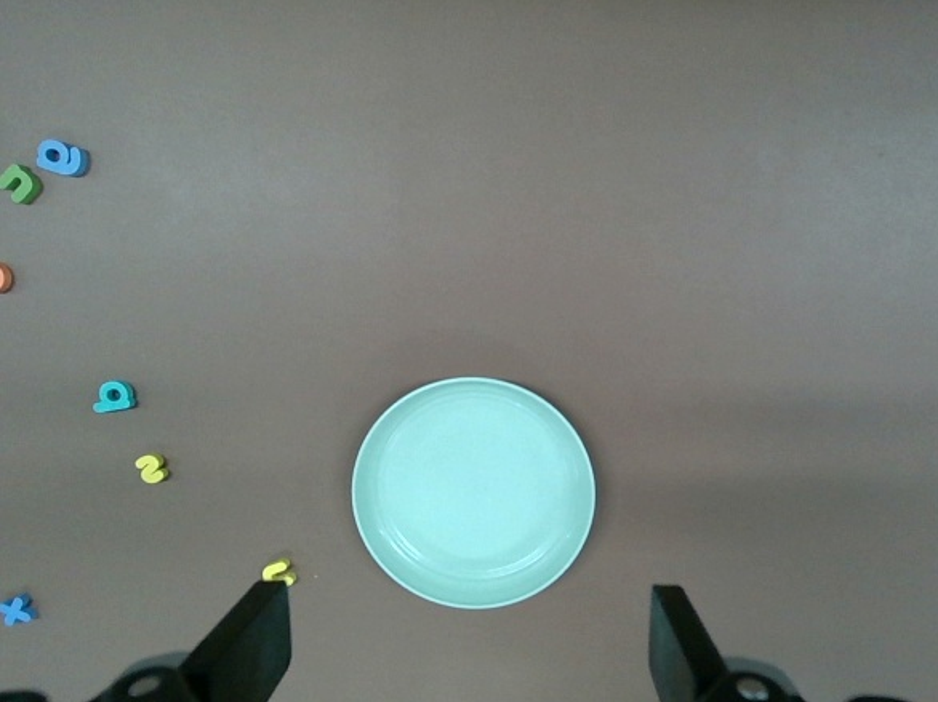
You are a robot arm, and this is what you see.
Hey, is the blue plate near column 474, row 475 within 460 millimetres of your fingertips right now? yes
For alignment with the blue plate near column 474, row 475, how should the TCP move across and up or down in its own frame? 21 millimetres to the left and 68 millimetres down
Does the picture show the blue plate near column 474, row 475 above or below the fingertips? above
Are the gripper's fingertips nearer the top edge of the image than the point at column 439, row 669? yes
